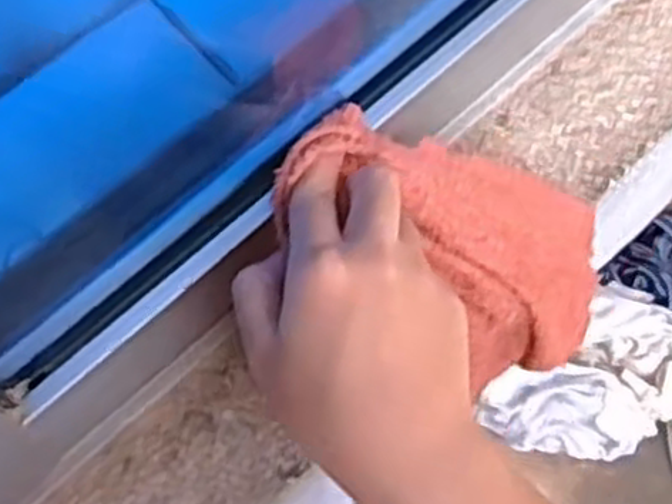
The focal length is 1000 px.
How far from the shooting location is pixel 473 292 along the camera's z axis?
0.450 metres

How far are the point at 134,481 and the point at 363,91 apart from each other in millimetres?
193

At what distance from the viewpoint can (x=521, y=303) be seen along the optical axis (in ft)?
1.512

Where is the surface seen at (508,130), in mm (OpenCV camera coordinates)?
(87, -61, 502)

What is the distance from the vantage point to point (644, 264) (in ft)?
4.659

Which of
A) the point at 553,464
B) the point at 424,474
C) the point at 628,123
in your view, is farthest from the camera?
the point at 553,464

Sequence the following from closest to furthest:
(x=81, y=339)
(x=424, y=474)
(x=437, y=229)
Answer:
(x=424, y=474), (x=81, y=339), (x=437, y=229)

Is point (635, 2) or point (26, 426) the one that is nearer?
point (26, 426)

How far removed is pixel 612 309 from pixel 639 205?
164 millimetres

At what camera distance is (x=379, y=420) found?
322 mm

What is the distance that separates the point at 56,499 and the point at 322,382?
0.163 m

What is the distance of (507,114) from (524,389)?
817 mm

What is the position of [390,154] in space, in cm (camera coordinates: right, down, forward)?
(2.1, -3.8, 39.0)

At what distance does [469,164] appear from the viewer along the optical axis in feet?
1.420

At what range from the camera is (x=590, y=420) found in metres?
1.265

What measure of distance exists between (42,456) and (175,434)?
0.064 metres

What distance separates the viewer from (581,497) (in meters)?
1.320

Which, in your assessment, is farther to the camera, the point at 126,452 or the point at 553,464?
the point at 553,464

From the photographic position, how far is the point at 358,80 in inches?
15.70

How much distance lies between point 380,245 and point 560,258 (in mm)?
173

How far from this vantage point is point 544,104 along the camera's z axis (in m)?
0.509

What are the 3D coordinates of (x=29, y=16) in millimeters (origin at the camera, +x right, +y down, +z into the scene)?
(-141, -109, 458)

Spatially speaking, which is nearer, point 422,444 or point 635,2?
point 422,444
